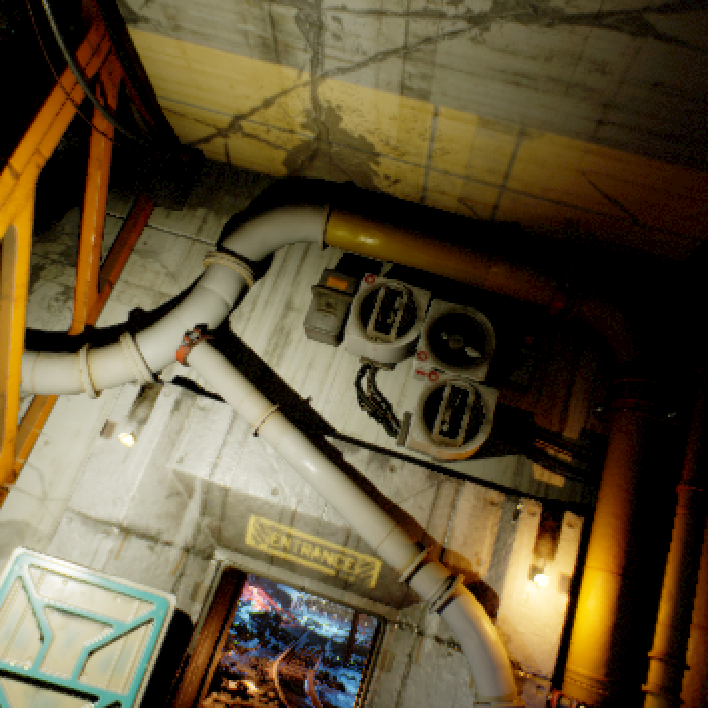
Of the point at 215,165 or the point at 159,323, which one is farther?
the point at 215,165

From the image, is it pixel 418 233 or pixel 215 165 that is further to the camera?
pixel 215 165

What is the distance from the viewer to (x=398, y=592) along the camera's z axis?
22.7 feet

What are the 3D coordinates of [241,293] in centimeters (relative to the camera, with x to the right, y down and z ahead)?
(-133, -72, 761)

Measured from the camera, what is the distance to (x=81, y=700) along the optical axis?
5888mm

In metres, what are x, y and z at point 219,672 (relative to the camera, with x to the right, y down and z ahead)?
(-2.68, 6.34, 13.05)

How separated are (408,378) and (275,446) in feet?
5.89

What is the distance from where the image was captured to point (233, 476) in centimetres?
696

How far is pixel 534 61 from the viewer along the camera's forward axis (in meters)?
5.37

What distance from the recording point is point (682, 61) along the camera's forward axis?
4.92m

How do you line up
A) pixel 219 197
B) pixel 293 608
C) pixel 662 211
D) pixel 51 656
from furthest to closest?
pixel 293 608, pixel 219 197, pixel 662 211, pixel 51 656

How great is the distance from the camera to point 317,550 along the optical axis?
6.96 meters

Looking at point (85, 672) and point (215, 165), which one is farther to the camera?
point (215, 165)

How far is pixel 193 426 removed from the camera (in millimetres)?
7140

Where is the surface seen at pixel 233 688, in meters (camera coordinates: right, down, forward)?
(-2.12, 5.90, 11.56)

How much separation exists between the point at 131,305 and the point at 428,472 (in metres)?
4.14

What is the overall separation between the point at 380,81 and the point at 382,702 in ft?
20.5

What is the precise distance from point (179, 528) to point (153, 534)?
0.28 metres

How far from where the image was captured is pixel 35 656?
5867 mm

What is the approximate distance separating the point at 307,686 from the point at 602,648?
33.3 feet

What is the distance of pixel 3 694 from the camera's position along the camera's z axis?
5.61 meters

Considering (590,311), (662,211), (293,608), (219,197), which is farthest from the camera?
(293,608)

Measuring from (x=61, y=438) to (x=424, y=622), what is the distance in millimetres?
4527
